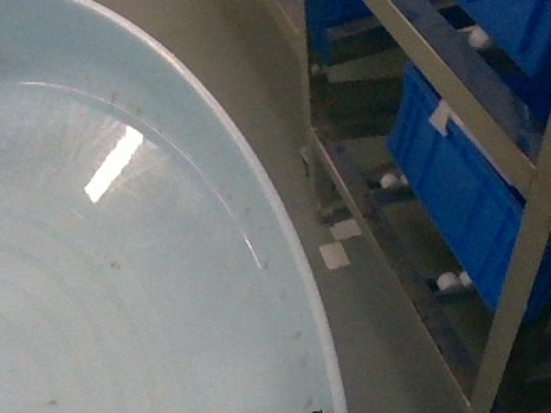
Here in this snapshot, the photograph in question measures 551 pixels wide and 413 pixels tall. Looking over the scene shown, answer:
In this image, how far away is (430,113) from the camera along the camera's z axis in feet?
3.42

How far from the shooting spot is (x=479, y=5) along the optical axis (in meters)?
0.70

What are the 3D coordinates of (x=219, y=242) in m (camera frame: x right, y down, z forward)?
(-0.009, 0.006, 0.113)

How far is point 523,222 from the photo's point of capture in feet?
2.01

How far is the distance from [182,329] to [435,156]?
96.4 centimetres

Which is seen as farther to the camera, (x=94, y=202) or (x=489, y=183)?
(x=489, y=183)

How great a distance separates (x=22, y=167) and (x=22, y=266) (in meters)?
0.02

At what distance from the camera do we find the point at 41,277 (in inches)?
5.22

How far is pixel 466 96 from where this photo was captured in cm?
65.3

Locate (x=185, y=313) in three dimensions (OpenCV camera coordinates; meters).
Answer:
(-0.016, 0.019, 0.116)

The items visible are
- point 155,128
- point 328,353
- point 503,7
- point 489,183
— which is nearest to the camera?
point 328,353

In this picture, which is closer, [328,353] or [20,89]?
[328,353]

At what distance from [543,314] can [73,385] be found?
0.64m

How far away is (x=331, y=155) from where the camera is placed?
47.71 inches

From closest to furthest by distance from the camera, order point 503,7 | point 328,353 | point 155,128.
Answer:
point 328,353 < point 155,128 < point 503,7

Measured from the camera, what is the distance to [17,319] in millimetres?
133

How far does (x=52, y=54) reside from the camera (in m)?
0.13

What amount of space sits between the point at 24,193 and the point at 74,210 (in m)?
0.01

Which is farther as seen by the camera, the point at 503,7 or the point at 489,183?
the point at 489,183

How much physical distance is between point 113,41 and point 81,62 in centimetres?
1.4

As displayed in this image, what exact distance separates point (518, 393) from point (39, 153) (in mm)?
767

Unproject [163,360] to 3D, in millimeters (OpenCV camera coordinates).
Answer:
(-20, 27, 117)

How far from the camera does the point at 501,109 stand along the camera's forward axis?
0.63 meters
